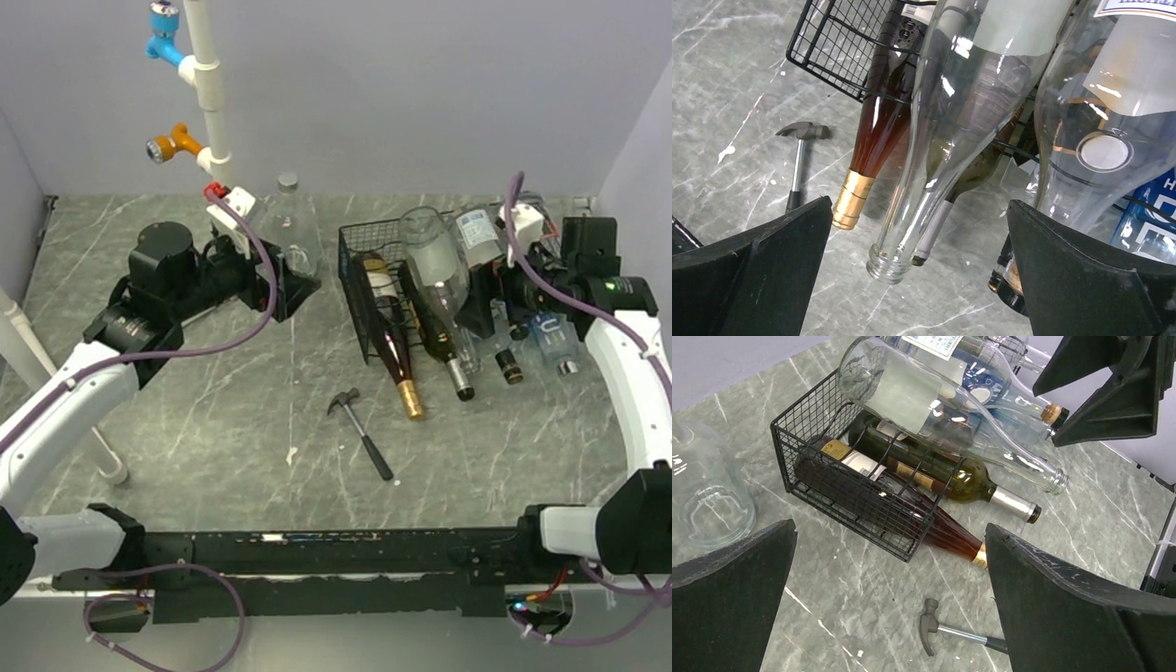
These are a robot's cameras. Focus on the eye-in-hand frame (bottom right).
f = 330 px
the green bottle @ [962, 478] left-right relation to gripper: right
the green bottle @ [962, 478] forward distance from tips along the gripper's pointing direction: 222 millimeters
